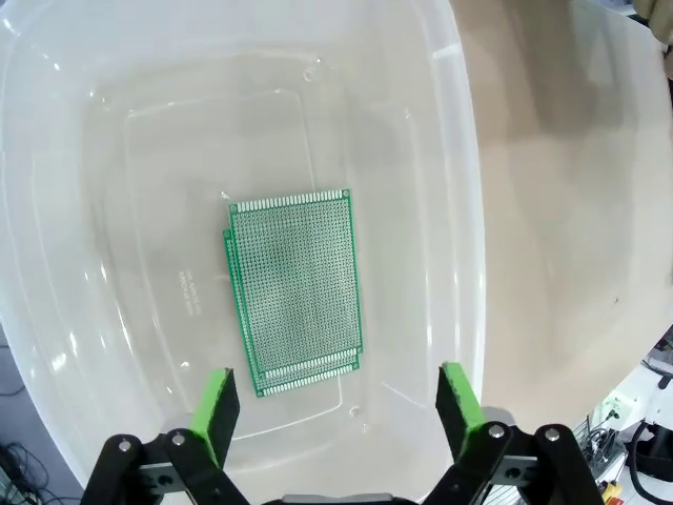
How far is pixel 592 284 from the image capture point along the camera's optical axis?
0.390 metres

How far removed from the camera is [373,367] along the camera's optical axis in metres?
0.287

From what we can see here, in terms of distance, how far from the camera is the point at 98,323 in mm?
204

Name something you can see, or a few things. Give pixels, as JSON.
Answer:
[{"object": "clear box", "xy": [463, 211]}]

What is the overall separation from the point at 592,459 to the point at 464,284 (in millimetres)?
1024

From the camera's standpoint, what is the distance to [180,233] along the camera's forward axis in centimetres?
21.7

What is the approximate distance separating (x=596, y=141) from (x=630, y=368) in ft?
1.392

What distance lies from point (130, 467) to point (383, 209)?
0.734 ft

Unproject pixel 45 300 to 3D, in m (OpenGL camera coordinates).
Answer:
(-0.184, -0.027, -0.188)

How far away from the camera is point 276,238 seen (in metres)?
0.238

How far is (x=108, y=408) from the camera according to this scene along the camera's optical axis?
0.214 meters

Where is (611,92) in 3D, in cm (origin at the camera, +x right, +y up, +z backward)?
(34.5, 20.7, -35.6)

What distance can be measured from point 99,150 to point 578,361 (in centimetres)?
54.5

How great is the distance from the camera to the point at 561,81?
0.316 metres

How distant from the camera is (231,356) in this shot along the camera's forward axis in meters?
0.243

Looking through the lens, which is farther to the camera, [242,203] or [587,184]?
[587,184]

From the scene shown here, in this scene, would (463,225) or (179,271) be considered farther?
(179,271)

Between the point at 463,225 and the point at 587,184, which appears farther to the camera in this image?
the point at 587,184
